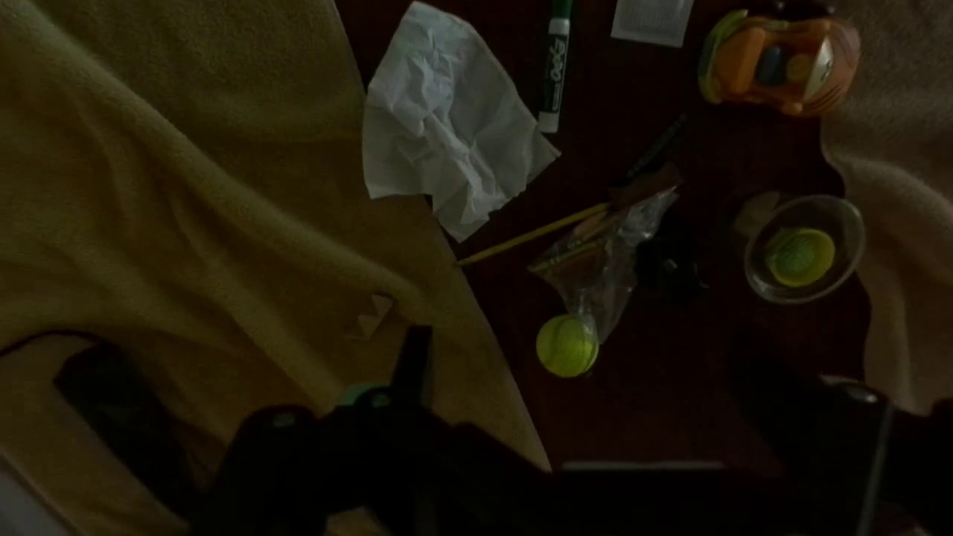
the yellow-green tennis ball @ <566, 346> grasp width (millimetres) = 61
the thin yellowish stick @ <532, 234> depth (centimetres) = 54.4
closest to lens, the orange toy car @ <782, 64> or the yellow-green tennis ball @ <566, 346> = orange toy car
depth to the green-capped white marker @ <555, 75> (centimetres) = 47.1
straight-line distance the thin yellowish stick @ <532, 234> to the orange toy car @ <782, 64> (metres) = 0.252
